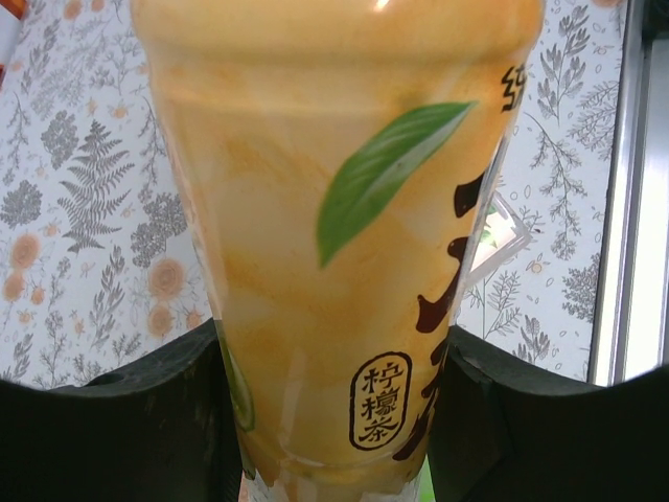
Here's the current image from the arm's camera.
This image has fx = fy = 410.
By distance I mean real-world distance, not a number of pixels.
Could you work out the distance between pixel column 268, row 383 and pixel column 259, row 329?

1.4 centimeters

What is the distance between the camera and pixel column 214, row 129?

5.7 centimeters

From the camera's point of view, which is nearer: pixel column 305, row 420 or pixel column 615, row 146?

pixel column 305, row 420

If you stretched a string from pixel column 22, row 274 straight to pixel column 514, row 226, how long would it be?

51.0 centimeters

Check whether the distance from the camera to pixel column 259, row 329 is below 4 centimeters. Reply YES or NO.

NO

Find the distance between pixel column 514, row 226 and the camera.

27.8 centimeters

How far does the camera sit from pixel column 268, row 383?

8.0 centimeters

